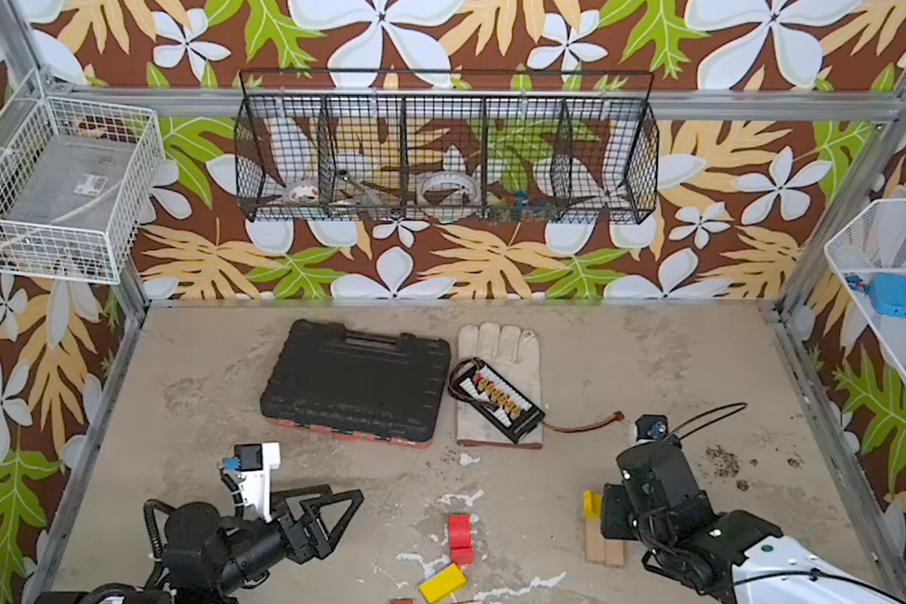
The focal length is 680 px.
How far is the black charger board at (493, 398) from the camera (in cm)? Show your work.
Actual size ≈ 16.1 cm
Edges: (453, 367), (533, 428)
Size in the image = √((533 − 453)² + (428 − 367)²) = 101 px
Depth = focal length × actual size ÷ size in the image = 680 × 16.1 ÷ 101 = 108.4 cm
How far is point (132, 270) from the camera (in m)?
1.212
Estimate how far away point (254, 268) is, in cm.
120.8
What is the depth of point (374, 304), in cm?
126.4
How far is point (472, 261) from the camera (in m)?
1.200
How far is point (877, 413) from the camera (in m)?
1.028
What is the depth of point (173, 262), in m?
1.204
